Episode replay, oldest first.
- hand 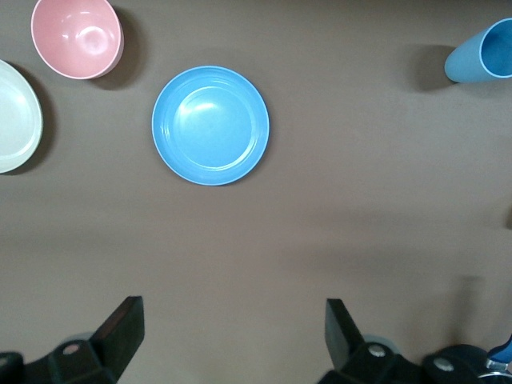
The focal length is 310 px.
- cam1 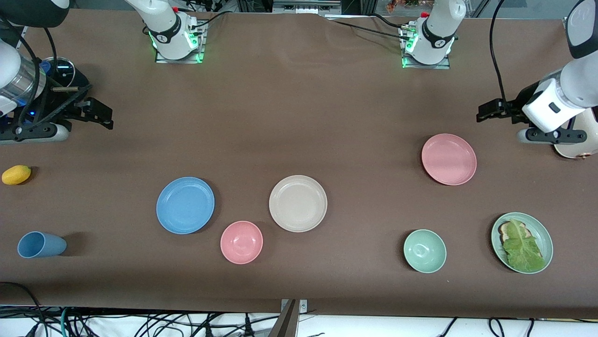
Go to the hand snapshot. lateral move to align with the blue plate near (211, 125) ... left: 7 cm
